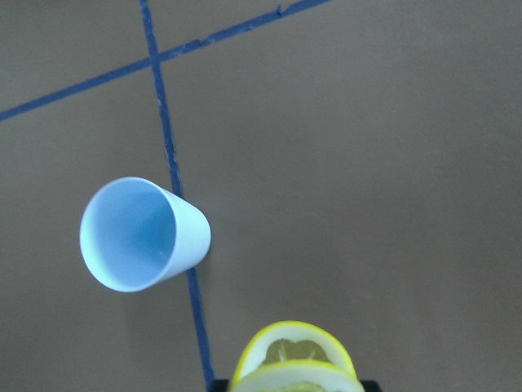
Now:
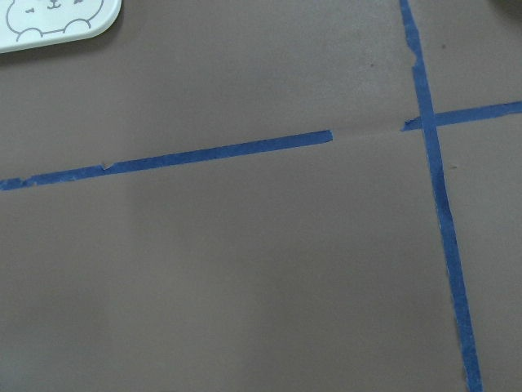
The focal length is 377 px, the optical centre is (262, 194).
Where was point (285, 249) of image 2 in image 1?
[486, 41]
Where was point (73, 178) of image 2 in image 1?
[252, 27]
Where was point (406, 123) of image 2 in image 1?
out of view
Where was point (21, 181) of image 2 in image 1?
[200, 41]
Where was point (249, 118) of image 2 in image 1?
out of view
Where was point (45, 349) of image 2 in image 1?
[252, 181]
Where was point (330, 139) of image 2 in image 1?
out of view
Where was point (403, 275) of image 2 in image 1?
out of view
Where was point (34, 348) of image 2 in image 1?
[241, 182]
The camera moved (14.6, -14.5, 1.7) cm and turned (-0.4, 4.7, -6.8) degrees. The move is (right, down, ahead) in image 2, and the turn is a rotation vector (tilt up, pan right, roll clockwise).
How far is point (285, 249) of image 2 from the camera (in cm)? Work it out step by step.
Same point in image 1: (486, 41)
Lens distortion: small
With the camera's turn undone = (486, 41) rotated by (0.4, -4.7, 6.8) degrees = (462, 70)
Shift in y = 70 - 249 = -179 px
Pixels from centre = 70 - 194 = -124 px
Depth = (focal length · move down - pixels from centre · move ahead) / shift = (377 · (-14.5) - (-124) · 1.7) / (-179) = (-5466.5 - (-210.8)) / (-179) = -5255.7 / (-179) = 29.4 cm
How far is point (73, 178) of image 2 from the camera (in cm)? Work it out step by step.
Same point in image 1: (252, 27)
Lens distortion: small
With the camera's turn undone = (252, 27) rotated by (0.4, -4.7, 6.8) degrees = (241, 21)
Shift in x = 241 - 73 = 168 px
Pixels from centre = 241 - 262 = -21 px
Depth = (focal length · move right - pixels from centre · move ahead) / shift = (377 · 14.6 - (-21) · 1.7) / 168 = (5504.2 - (-35.7)) / 168 = 5539.9 / 168 = 33.0 cm
